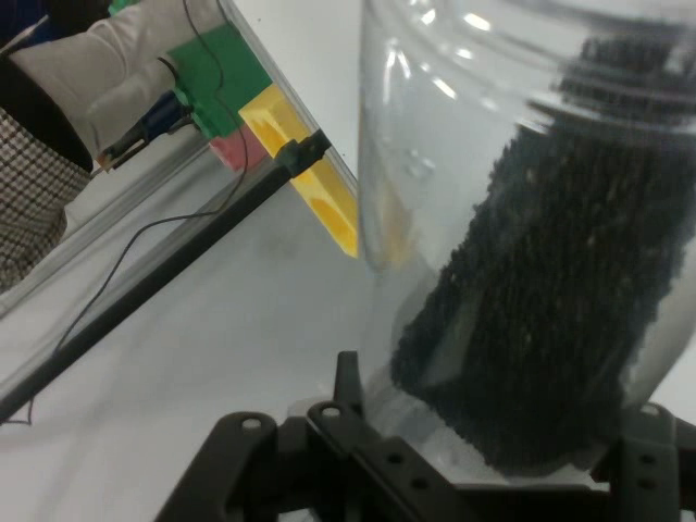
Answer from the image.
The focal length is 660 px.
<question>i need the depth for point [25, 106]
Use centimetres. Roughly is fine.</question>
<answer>Roughly 140 centimetres.</answer>
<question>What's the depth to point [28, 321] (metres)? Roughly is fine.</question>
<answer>About 2.26 metres from the camera.</answer>
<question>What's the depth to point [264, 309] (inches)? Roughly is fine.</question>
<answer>Its depth is about 58 inches.</answer>
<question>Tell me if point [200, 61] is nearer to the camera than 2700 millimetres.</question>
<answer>yes</answer>
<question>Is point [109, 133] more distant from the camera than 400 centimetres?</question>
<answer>no</answer>
